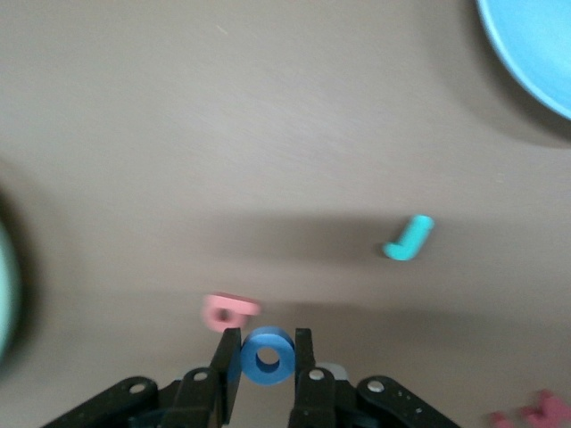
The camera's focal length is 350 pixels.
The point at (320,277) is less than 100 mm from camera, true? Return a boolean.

False

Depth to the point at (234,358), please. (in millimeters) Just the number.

141

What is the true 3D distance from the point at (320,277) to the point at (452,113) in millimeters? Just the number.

132

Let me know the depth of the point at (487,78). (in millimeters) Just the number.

207

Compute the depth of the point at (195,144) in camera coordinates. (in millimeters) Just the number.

225

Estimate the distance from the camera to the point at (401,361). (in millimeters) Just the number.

231

